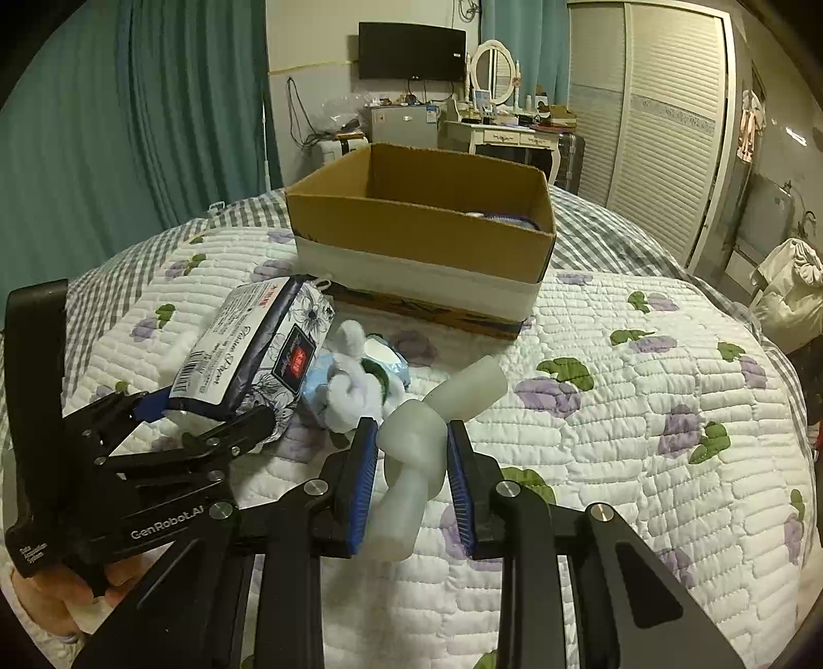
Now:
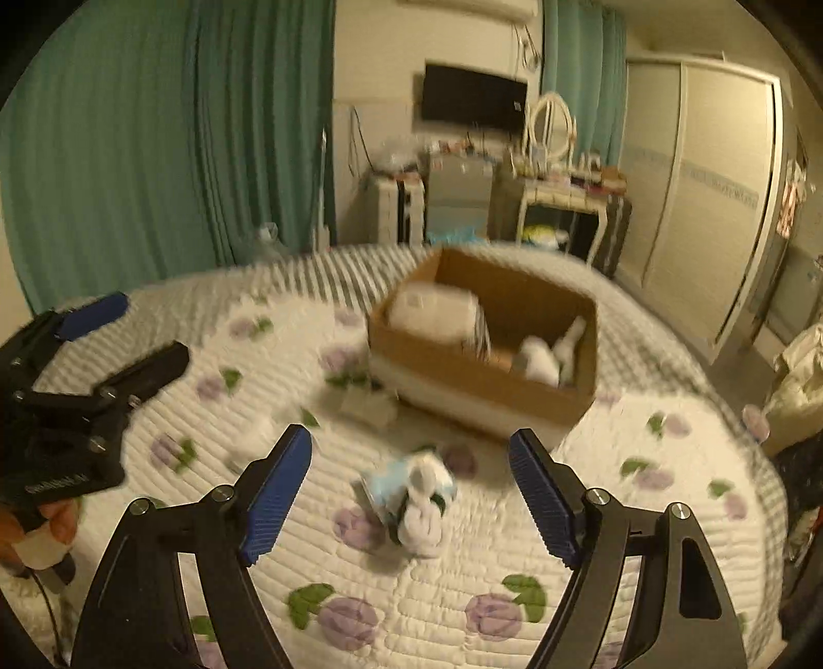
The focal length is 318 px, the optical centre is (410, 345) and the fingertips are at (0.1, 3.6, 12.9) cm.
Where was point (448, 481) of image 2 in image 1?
[396, 363]
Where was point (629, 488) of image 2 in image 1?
[625, 354]
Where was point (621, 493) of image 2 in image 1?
[617, 362]
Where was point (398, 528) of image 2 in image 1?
[325, 410]
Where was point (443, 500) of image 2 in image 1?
[384, 373]
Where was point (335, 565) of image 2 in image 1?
[264, 482]
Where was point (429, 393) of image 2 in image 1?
[363, 271]
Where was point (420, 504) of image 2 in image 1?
[349, 372]
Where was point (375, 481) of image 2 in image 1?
[308, 378]
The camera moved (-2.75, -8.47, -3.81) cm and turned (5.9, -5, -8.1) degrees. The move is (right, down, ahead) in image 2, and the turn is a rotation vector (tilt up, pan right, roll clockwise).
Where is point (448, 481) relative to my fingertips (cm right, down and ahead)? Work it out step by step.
Match in image 1: (396, 363)
Lens distortion: too large to triangulate
Depth ~ 25.7 cm
Right of the camera ~ 3.3 cm
Down from the camera ~ 11.8 cm
Offset = (right, down, depth) - fingertips = (3.3, 11.8, 25.7) - (0.1, 3.6, 12.9) = (3.2, 8.2, 12.8) cm
Would closing now pinch that exact spot? no
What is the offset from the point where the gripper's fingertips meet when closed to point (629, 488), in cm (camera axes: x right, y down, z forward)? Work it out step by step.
Match in image 1: (625, 354)
Lens distortion: too large to triangulate
Depth ~ 23.8 cm
Right of the camera ~ 21.9 cm
Down from the camera ~ 14.2 cm
Offset = (right, down, depth) - fingertips = (21.9, 14.2, 23.8) - (0.1, 3.6, 12.9) = (21.8, 10.6, 10.9) cm
Would closing now pinch that exact spot? no
